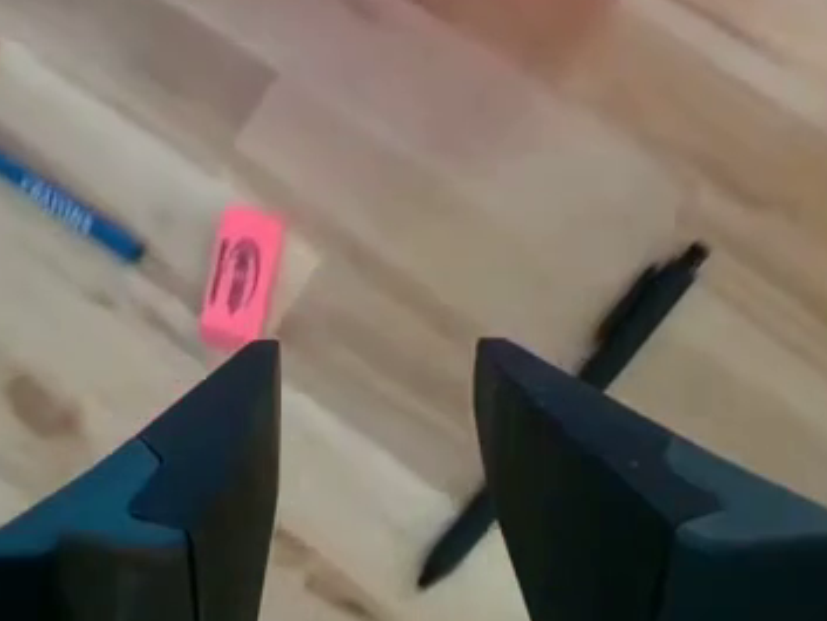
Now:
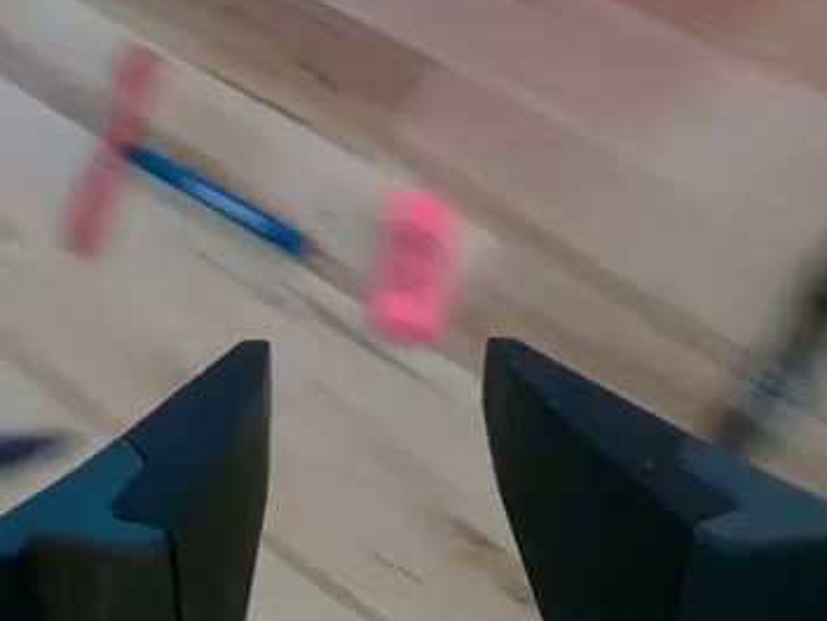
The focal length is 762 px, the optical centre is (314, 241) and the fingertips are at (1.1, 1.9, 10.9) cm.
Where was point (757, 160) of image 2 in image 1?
[568, 197]
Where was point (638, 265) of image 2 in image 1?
[453, 290]
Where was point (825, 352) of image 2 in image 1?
[605, 381]
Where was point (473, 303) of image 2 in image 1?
[297, 317]
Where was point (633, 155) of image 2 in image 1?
[457, 184]
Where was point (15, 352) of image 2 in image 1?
out of view
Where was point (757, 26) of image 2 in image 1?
[579, 67]
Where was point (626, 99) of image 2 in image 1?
[456, 129]
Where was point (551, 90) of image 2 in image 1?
[387, 113]
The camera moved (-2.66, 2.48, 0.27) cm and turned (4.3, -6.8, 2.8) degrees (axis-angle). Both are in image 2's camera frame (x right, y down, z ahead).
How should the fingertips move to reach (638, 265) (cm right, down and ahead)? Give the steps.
Same point in image 1: (453, 290)
Lens distortion: small
Without the rotation = (453, 290) rotated by (-4.3, 6.8, -2.8) degrees = (554, 341)
Shift in x = 554 - 638 = -84 px
Pixels from centre = 554 - 314 = 240 px
Depth = (focal length × move right - pixels from centre × move ahead) / shift = (762 × (-2.66) - 240 × 0.27) / (-84) = (-2026.92 - 64.8) / (-84) = -2091.72 / (-84) = 24.9 cm
Right of the camera = (x - centre x) × depth / focal length = (638 - 314) × 24.9 / 762 = 10.6 cm
Down from the camera = (y - centre y) × depth / focal length = (265 - 241) × 24.9 / 762 = 0.8 cm
Offset = (right, down, depth) - fingertips = (10.6, 0.8, 24.9) - (1.1, 1.9, 10.9) = (9.5, -1.1, 14.0) cm
Between the fingers? no
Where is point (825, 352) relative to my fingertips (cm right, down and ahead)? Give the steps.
Same point in image 1: (605, 381)
Lens distortion: small
Without the rotation = (605, 381) rotated by (-4.3, 6.8, -2.8) degrees = (729, 433)
Shift in x = 729 - 825 = -96 px
Pixels from centre = 729 - 314 = 415 px
Depth = (focal length × move right - pixels from centre × move ahead) / shift = (762 × (-2.66) - 415 × 0.27) / (-96) = (-2026.92 - 112.05) / (-96) = -2138.97 / (-96) = 22.3 cm
Right of the camera ≈ 15.1 cm
Down from the camera ≈ 3.3 cm
Offset = (right, down, depth) - fingertips = (15.1, 3.3, 22.3) - (1.1, 1.9, 10.9) = (14.0, 1.4, 11.4) cm
Between the fingers? no
